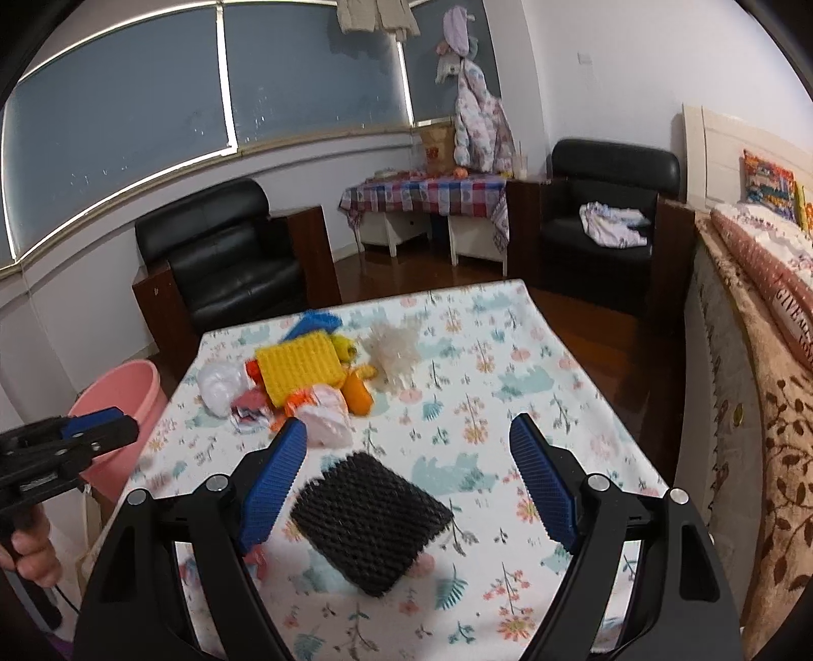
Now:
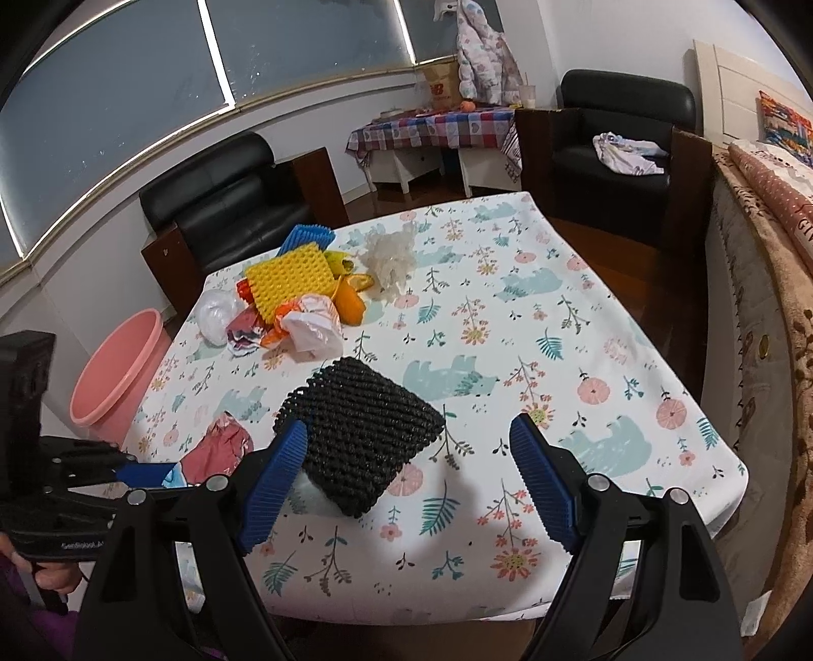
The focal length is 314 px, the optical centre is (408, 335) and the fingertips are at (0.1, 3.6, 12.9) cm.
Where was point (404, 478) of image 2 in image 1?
[418, 563]
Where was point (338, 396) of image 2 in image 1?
[355, 490]
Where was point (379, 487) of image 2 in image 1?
[396, 570]
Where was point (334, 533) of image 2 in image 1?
[356, 609]
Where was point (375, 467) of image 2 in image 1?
[395, 556]
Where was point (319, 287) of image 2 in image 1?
[328, 377]
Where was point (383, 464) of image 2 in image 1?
[402, 554]
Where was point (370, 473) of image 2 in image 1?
[389, 559]
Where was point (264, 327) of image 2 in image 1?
[272, 410]
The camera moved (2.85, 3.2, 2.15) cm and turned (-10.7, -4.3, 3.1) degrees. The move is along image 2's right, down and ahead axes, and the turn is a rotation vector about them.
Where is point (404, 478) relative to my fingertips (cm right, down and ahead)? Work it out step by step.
In image 1: (418, 563)
Lens distortion: too large to triangulate
Depth by eye ≈ 16.3 cm
Right of the camera ≈ -0.2 cm
Down from the camera ≈ 8.0 cm
From the fingertips = (right, down, depth) - fingertips = (-0.2, 8.0, 16.3) - (0.1, 3.6, 12.9) = (-0.3, 4.4, 3.4) cm
Between the fingers? no
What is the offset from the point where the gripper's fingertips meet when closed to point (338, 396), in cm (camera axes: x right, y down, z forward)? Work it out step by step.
In image 1: (355, 490)
Lens distortion: noticeable, but triangulation still works here
With the camera's turn undone = (355, 490) rotated by (10.7, 4.3, -3.1) degrees = (388, 423)
Parallax in x = 388 - 338 = 50 px
Pixels from centre = 388 - 408 = -20 px
Depth = (focal length * move right - pixels from centre * move ahead) / parallax = (314 * 2.85 - (-20) * 2.15) / 50 = (894.9 - (-43)) / 50 = 937.9 / 50 = 18.8 cm
Right of the camera ≈ -4.3 cm
Down from the camera ≈ 3.8 cm
From the fingertips = (right, down, depth) - fingertips = (-4.3, 3.8, 18.8) - (0.1, 3.6, 12.9) = (-4.4, 0.2, 5.9) cm
Between the fingers? no
